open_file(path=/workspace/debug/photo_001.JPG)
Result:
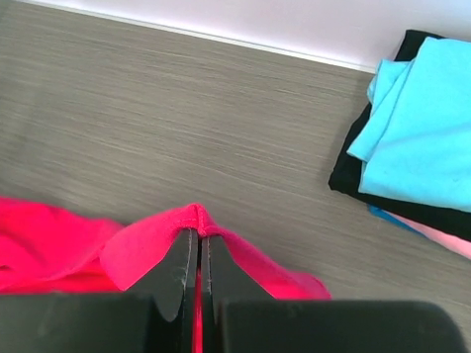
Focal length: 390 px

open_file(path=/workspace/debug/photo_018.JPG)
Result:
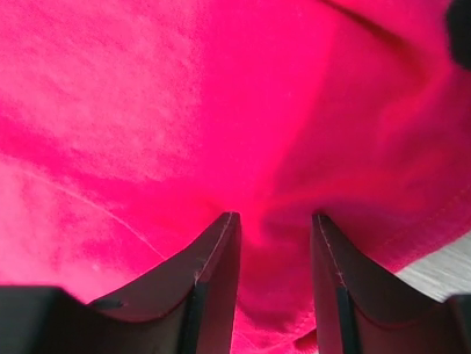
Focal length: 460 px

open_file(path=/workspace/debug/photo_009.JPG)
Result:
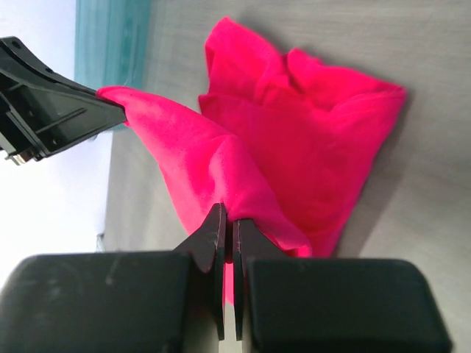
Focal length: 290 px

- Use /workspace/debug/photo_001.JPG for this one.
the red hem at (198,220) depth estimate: 14.3 centimetres
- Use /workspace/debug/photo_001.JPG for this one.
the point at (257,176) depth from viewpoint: 52.3 centimetres
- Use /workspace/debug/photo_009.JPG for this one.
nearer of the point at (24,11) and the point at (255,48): The point at (255,48)
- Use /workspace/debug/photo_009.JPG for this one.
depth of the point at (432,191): 16.7 centimetres
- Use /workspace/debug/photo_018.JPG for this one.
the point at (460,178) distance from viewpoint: 12.6 centimetres
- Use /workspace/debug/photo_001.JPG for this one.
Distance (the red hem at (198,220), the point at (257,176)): 38.2 centimetres
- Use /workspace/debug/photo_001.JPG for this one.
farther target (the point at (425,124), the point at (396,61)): The point at (396,61)
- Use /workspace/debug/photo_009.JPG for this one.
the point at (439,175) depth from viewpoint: 16.4 centimetres
